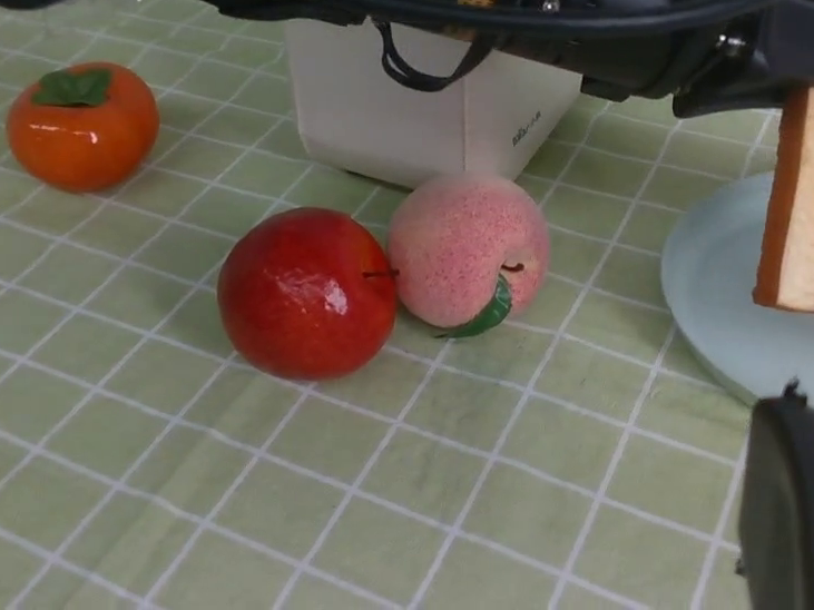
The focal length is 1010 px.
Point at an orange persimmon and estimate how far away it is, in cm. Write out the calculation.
Pixel: (85, 121)
Edge pixels: (10, 147), (157, 110)
Size in pixels = sqrt((157 - 10)^2 + (147 - 110)^2) = 152 px
Physical size ≈ 8.6 cm
Distance = focal length * physical size / size in pixels = 1010 * 8.6 / 152 = 57.1 cm
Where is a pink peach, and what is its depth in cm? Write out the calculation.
Pixel: (471, 224)
Edge pixels: (390, 264), (547, 229)
Size in pixels = sqrt((547 - 390)^2 + (264 - 229)^2) = 161 px
Physical size ≈ 7.6 cm
Distance = focal length * physical size / size in pixels = 1010 * 7.6 / 161 = 47.7 cm
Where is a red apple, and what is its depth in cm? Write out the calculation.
Pixel: (307, 302)
Edge pixels: (223, 320), (391, 270)
Size in pixels = sqrt((391 - 223)^2 + (320 - 270)^2) = 175 px
Physical size ≈ 8.0 cm
Distance = focal length * physical size / size in pixels = 1010 * 8.0 / 175 = 46.2 cm
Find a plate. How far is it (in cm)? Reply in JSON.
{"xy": [763, 346], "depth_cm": 47.9}
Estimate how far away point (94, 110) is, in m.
0.590
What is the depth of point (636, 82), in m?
0.327
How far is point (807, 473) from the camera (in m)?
0.091
